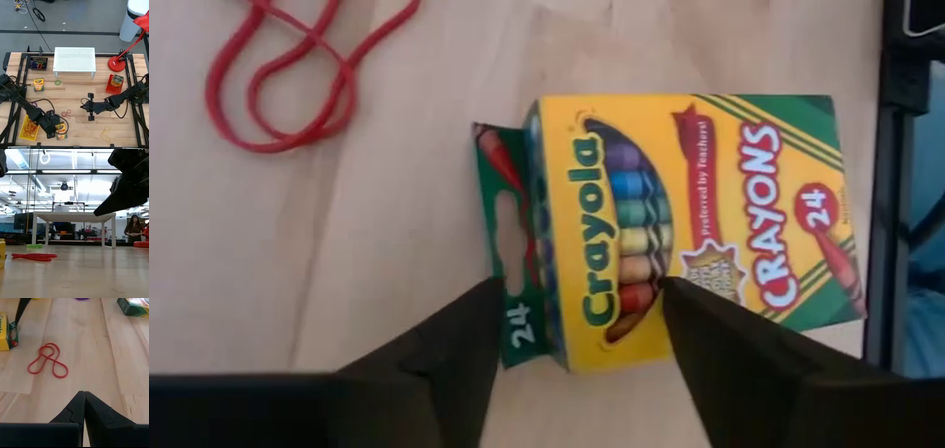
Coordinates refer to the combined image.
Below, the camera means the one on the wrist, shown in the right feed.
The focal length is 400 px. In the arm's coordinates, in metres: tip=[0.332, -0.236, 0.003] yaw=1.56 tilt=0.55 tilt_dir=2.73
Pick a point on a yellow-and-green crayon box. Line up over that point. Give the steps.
Yellow-and-green crayon box: pixel (695, 213)
Spot straight below the gripper: (587, 298)
Offset right in the image ≈ 0.025 m
Offset up in the image ≈ 0.021 m
Image right, in the arm's axes = (cos(yaw), sin(yaw)) = (cos(1.56), sin(1.56)) = (0.011, 1.000)
Image up, in the arm's axes = (-sin(yaw), cos(yaw)) = (-1.000, 0.011)
Move = offset right × image right + offset up × image up = 0.025 × (0.011, 1.000) + 0.021 × (-1.000, 0.011) = (-0.021, 0.025) m
Goal = tip + move = (0.332, -0.236) + (-0.021, 0.025) = (0.311, -0.211) m
Length of the move = √((-0.021)² + 0.025²) = 0.033 m
Lined up already (within 0.02 m)? 0.033 ≥ 0.02, so no
